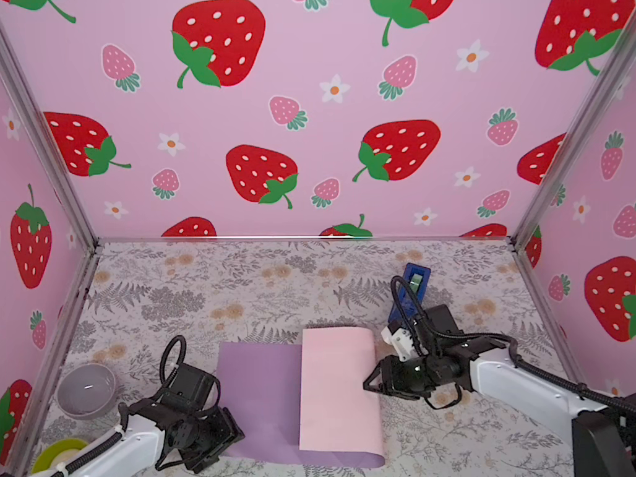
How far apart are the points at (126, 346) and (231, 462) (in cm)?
36.4
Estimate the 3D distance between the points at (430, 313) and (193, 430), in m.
0.427
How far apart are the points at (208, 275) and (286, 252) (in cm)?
22.0
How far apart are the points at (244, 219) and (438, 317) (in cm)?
64.6
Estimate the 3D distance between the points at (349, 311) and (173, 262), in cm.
47.8
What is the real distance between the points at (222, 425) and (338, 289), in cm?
49.1
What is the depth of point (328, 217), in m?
1.223
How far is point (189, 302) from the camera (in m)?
1.111
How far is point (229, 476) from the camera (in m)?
0.850
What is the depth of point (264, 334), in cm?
105.0
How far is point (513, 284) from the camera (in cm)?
115.7
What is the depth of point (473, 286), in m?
1.148
